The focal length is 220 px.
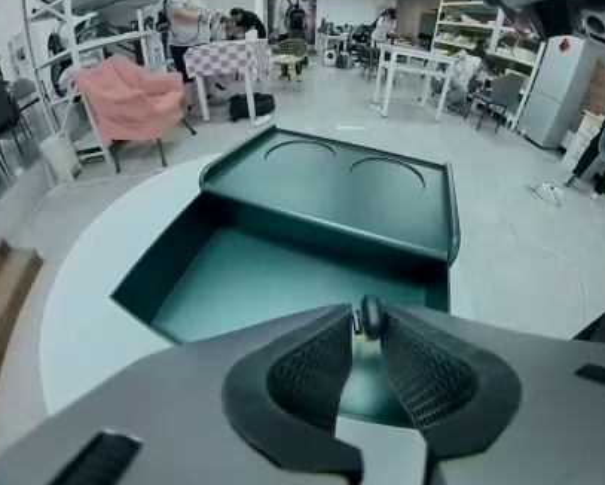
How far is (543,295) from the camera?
0.961 metres

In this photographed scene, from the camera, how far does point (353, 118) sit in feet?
9.088

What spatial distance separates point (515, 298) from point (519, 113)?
381.9 centimetres

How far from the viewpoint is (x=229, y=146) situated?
2.253 meters

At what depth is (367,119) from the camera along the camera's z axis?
275.3 cm

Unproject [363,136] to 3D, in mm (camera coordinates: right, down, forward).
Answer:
(690, -1263, 2399)

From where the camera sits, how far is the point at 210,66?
2.149m

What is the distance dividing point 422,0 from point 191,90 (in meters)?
6.620

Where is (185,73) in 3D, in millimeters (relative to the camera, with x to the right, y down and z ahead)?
(-1682, -2074, 2411)

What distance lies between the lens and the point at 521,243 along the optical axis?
4.045 ft

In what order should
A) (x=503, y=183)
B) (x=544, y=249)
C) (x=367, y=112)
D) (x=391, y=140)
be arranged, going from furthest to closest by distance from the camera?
(x=367, y=112) → (x=391, y=140) → (x=503, y=183) → (x=544, y=249)

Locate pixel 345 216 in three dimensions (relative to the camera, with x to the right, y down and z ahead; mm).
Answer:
(43, -26, 225)

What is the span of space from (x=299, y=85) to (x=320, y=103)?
1.345 metres

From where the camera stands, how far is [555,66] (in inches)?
52.29

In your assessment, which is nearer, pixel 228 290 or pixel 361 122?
pixel 228 290

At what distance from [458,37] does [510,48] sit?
1.808 m

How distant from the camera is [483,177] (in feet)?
5.843

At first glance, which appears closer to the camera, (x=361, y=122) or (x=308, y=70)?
(x=361, y=122)

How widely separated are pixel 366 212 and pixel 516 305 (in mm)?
1482

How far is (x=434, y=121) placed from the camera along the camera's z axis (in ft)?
8.991

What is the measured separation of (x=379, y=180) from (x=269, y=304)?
189mm

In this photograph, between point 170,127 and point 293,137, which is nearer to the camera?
point 293,137

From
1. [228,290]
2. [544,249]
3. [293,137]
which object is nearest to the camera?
[228,290]
